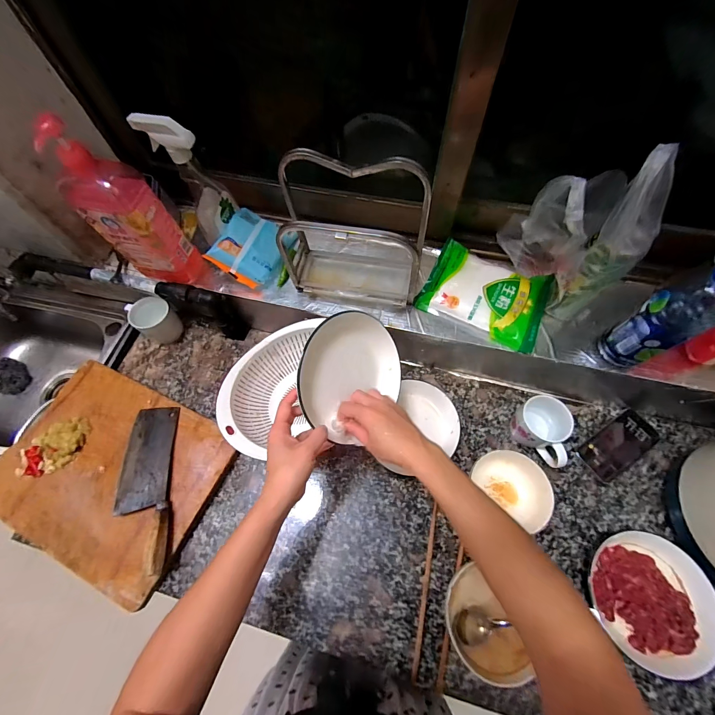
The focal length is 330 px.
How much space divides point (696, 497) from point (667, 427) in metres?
0.150

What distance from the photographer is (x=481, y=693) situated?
1.496 feet

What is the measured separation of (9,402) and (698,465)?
146.2 cm

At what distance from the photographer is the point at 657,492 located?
55.0cm

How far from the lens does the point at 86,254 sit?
631 mm

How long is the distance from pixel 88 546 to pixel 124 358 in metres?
0.355

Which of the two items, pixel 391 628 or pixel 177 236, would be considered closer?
pixel 391 628

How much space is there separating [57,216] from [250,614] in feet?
2.378

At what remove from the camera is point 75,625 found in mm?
1140

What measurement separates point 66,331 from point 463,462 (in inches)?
43.91

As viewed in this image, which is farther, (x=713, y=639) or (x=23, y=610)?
(x=23, y=610)

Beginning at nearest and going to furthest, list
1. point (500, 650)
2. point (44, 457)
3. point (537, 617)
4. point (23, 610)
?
point (537, 617) < point (500, 650) < point (44, 457) < point (23, 610)

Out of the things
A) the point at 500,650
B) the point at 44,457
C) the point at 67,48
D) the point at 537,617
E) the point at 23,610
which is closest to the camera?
the point at 537,617

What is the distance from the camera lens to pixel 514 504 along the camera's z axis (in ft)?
1.769

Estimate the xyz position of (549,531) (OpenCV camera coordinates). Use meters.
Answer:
(0.314, 0.284, 0.536)

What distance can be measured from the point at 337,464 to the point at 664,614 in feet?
1.693

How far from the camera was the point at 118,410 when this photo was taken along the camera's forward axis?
24.75 inches

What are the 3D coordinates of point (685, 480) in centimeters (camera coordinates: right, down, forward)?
(51.0, 19.2, 51.1)

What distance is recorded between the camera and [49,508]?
0.551 metres

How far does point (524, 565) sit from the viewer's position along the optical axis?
303 millimetres

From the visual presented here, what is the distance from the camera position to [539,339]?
557 mm

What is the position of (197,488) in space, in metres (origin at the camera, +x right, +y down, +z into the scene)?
(-0.278, 0.228, 0.570)
